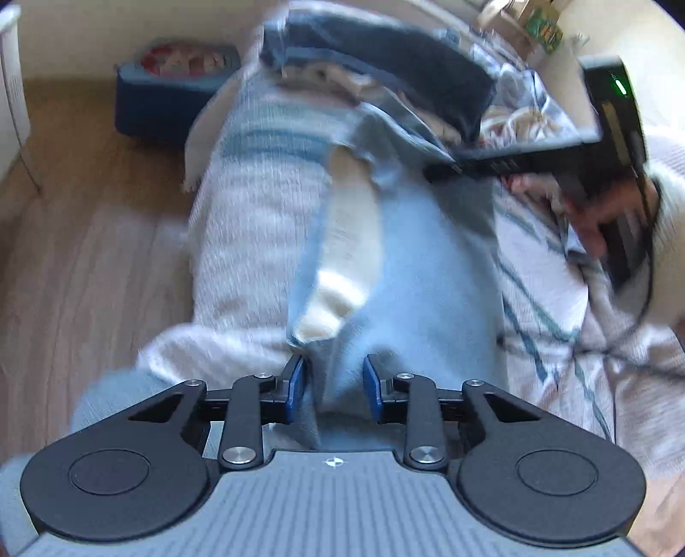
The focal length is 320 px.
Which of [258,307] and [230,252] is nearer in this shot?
[258,307]

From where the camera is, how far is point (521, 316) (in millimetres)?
307

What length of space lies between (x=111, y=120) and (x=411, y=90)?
78.8 cm

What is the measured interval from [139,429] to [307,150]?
0.852 ft

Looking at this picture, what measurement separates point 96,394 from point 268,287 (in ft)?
0.446

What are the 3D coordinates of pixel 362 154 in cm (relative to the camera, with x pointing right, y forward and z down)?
(2.2, 24.0, -10.6)

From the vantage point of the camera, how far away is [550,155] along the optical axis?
160mm

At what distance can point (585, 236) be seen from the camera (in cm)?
19.1

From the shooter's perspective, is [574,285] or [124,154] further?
[124,154]

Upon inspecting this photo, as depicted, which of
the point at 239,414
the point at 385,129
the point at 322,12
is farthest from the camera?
the point at 322,12

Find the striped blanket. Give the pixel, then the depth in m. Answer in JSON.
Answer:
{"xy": [248, 240], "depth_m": 0.236}

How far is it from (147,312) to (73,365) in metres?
0.180

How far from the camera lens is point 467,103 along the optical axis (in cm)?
36.9

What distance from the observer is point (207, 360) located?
0.653 ft

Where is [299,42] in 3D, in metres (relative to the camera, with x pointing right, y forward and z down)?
(-0.043, 0.309, -0.302)

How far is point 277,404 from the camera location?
0.090 meters

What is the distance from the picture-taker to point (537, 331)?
1.031 feet

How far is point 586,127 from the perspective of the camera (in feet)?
2.373
